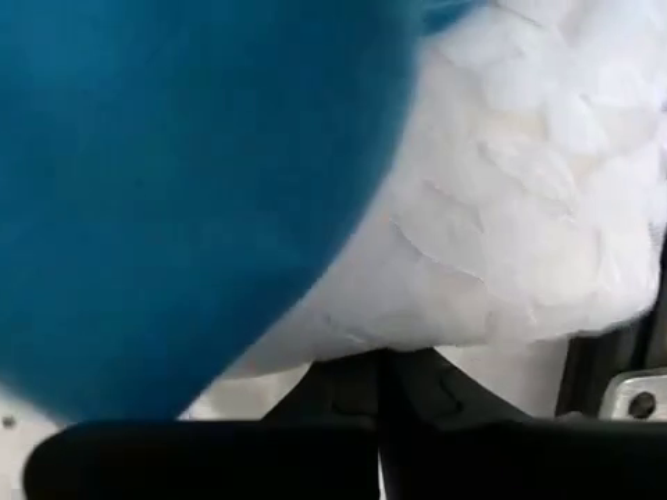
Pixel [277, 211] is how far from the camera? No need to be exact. Somewhere near 11 cm.
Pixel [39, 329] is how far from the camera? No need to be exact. Somewhere near 11 cm.
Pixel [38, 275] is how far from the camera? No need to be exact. Somewhere near 11 cm.
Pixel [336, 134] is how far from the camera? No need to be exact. Somewhere near 10 cm.
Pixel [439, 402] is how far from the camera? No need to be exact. Somewhere near 6 cm.
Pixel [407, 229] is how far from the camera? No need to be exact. Somewhere near 10 cm.
